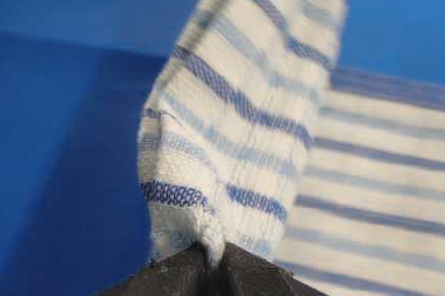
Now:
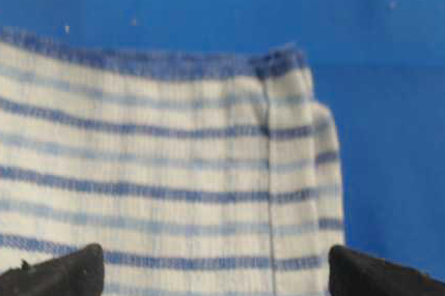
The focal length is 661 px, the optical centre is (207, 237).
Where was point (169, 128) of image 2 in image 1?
out of view
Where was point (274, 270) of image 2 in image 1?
out of view
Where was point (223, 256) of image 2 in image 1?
out of view
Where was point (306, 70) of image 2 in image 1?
out of view
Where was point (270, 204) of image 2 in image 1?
out of view
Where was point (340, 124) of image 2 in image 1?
out of view
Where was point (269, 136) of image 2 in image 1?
out of view
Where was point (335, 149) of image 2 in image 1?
out of view
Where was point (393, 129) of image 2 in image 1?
out of view
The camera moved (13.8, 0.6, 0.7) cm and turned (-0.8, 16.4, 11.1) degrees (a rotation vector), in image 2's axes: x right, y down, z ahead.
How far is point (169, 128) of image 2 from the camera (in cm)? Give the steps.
In image 1: out of view, so can't triangulate
Depth by eye: about 25.6 cm
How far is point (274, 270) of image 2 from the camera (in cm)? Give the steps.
In image 1: out of view, so can't triangulate
Depth by eye: about 23.2 cm
